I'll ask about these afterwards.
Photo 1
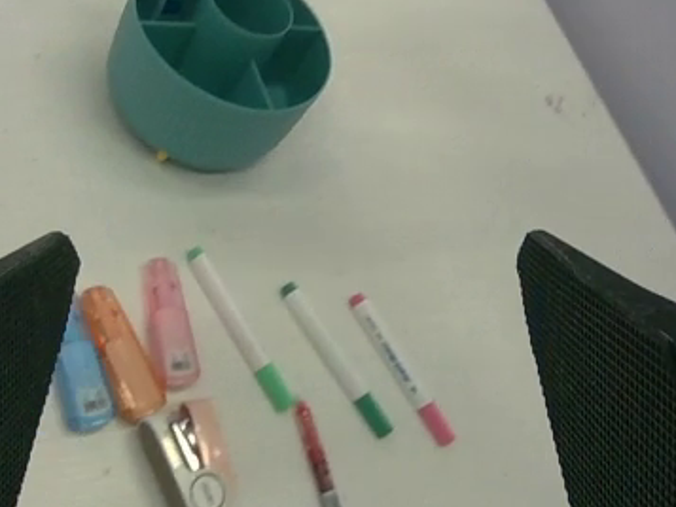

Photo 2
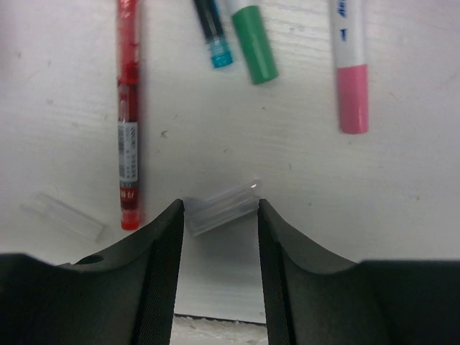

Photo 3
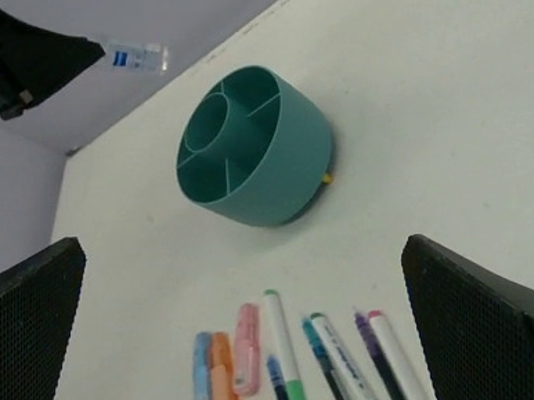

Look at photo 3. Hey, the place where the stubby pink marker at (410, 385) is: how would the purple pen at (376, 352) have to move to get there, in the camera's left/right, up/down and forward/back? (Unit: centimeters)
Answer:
right: 1.7 centimetres, down: 1.4 centimetres, back: 3.1 centimetres
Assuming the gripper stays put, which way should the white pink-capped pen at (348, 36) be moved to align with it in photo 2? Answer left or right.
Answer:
left
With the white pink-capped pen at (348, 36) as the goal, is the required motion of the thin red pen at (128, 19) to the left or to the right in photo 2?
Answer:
right
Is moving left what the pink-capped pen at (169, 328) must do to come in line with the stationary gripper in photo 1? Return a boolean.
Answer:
false
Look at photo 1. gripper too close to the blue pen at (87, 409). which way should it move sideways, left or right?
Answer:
right
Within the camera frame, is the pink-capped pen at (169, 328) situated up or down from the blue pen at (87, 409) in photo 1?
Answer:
up
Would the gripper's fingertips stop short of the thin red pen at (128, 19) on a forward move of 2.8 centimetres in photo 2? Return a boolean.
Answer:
true
